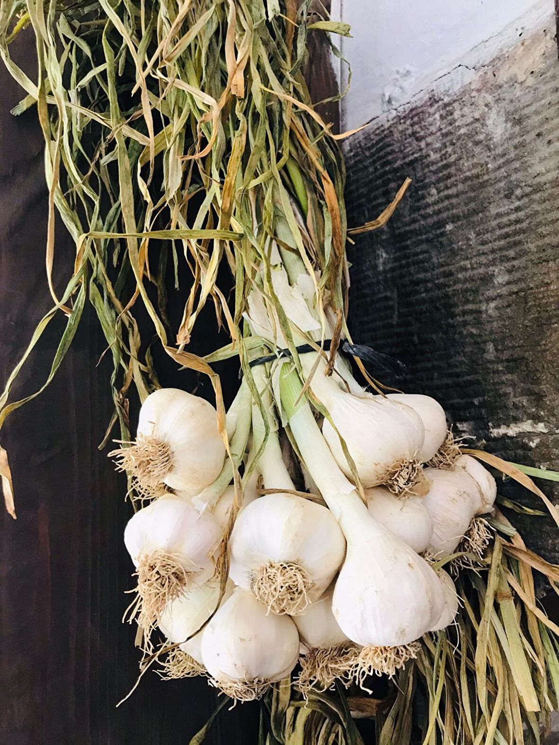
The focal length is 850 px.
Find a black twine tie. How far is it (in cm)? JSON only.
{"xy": [348, 352], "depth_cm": 45.8}
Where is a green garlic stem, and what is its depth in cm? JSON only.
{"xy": [318, 453], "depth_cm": 42.4}
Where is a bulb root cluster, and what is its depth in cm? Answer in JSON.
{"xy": [158, 587], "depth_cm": 38.6}
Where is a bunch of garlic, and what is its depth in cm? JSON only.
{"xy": [303, 544], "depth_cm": 38.7}
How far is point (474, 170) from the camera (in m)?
0.50
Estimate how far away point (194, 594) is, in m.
0.41
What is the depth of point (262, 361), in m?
0.46
